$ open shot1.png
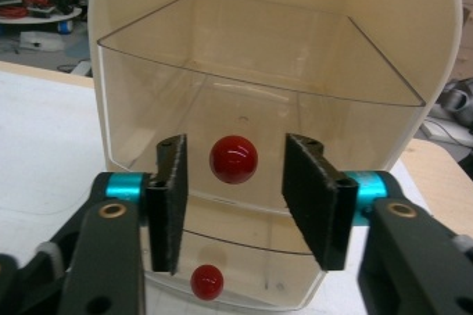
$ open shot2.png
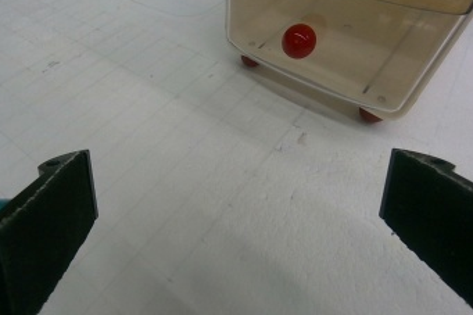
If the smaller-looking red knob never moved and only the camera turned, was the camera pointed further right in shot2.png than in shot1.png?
no
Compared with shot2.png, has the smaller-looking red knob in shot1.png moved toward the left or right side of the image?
left
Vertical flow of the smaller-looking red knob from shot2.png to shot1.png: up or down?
down
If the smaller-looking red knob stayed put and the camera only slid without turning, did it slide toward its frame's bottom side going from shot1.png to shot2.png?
yes
